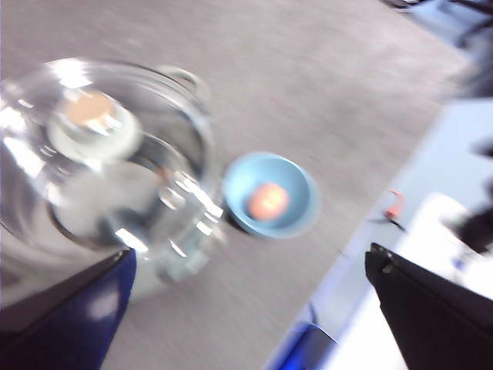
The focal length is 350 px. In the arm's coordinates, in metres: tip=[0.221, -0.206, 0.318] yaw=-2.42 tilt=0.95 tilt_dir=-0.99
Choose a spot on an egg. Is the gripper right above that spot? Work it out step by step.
Egg: pixel (269, 200)
Where the gripper would land: (203, 360)
Error right in the image ≈ 0.073 m
Error up in the image ≈ 0.186 m
Image right, in the arm's axes = (cos(yaw), sin(yaw)) = (cos(-2.42), sin(-2.42)) = (-0.751, -0.661)
Image up, in the arm's axes = (-sin(yaw), cos(yaw)) = (0.661, -0.751)
Move = error right × image right + error up × image up = 0.073 × (-0.751, -0.661) + 0.186 × (0.661, -0.751) = (0.068, -0.188) m
New position = tip + move = (0.221, -0.206) + (0.068, -0.188) = (0.289, -0.394) m
Distance to move = √(0.068² + (-0.188)²) = 0.200 m
Lined up (within 0.02 m)? 0.200 ≥ 0.02, so no
